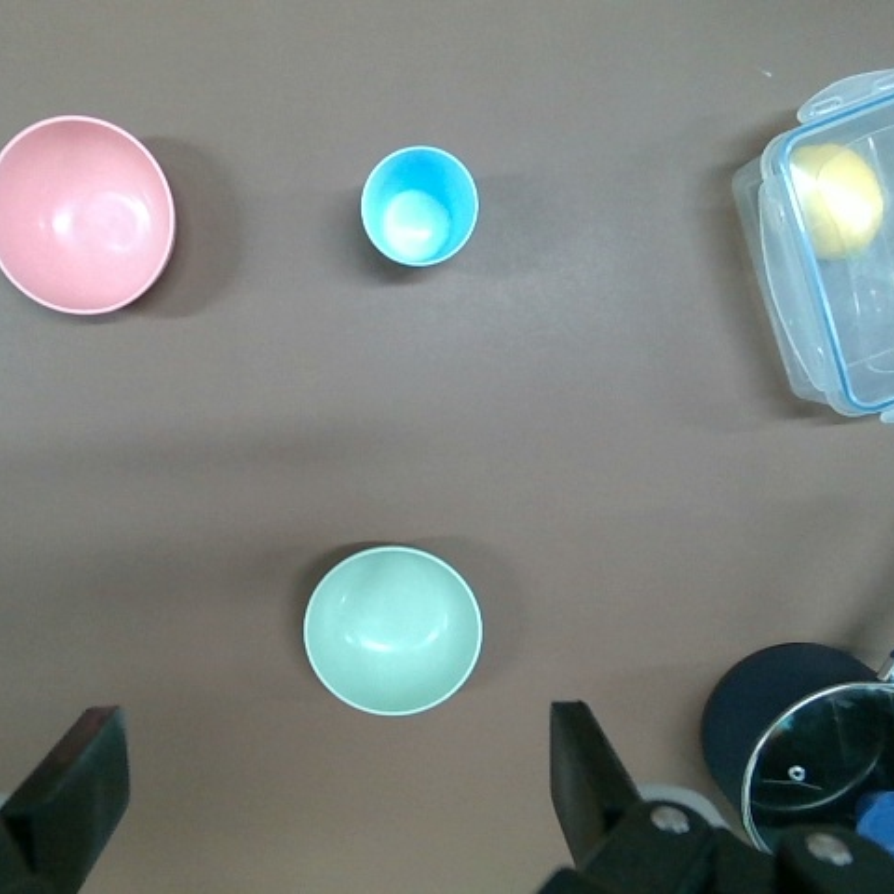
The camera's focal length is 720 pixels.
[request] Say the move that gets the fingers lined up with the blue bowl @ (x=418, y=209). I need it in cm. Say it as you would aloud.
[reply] Four centimetres right, then twenty centimetres up
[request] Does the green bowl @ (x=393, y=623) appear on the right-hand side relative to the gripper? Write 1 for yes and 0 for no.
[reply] 1
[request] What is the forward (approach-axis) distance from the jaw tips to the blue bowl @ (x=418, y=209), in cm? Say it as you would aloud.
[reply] Forty centimetres
